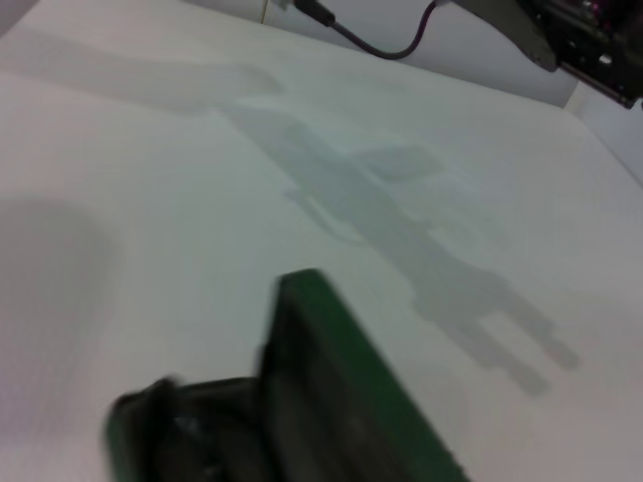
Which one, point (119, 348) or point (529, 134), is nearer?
point (119, 348)

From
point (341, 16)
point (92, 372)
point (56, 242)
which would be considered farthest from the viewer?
point (341, 16)

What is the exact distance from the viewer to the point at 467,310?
0.366 meters

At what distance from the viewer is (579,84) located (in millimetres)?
703

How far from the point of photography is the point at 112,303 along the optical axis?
28.0 centimetres

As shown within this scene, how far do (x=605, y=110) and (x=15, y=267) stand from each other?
1.994ft

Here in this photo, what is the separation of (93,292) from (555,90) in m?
0.598

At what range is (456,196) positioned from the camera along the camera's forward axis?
47.4 cm

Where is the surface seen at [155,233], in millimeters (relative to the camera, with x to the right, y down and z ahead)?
(-93, -5, 327)

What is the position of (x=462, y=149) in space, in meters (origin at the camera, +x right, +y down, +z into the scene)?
(0.120, -0.084, 0.545)

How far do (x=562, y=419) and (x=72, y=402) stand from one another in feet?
0.782

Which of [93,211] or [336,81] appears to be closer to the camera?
[93,211]

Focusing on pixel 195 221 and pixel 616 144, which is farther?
pixel 616 144

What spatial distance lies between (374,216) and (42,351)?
22.8 cm

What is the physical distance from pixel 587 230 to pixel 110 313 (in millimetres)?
384

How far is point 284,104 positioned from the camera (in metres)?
0.499

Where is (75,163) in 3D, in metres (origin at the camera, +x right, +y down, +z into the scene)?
(-0.144, -0.046, 0.351)

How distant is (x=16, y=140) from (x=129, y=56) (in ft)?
0.502

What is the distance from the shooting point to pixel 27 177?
0.328 metres

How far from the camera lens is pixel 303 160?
439mm

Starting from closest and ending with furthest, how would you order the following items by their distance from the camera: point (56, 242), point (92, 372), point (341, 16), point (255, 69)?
point (92, 372)
point (56, 242)
point (255, 69)
point (341, 16)

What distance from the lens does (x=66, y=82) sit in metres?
0.415

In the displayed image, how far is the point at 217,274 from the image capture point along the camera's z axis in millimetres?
318
